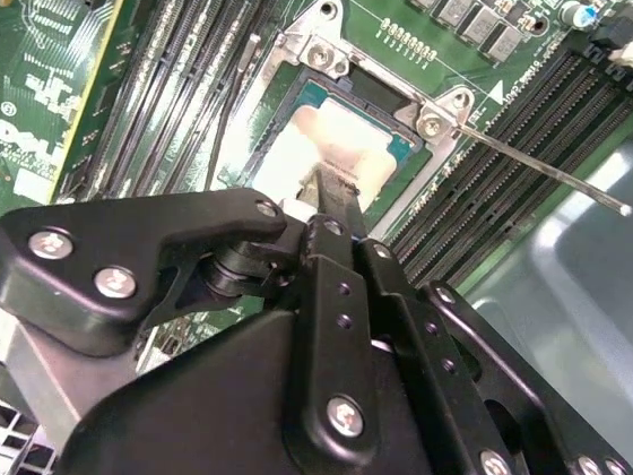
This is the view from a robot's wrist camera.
The spot at pixel column 251, row 447 lies at roughly 0.059 m from the camera.
Measured point to point, the spot at pixel column 613, row 9 and the spot at pixel column 464, row 235 are 0.093 m apart.
Depth-wise, the spot at pixel column 54, row 134 exceeds the spot at pixel column 261, row 260 by 0.056 m.
The distance from the spot at pixel column 54, row 134 to the spot at pixel column 261, row 260 is 0.112 m.
The distance between the lens and the spot at pixel column 70, row 355 is 0.064 m.
From the viewpoint of this photo, the spot at pixel column 613, row 9 is 0.146 m away.
From the spot at pixel column 70, row 355 to the spot at pixel column 251, row 447 it is 0.030 m.
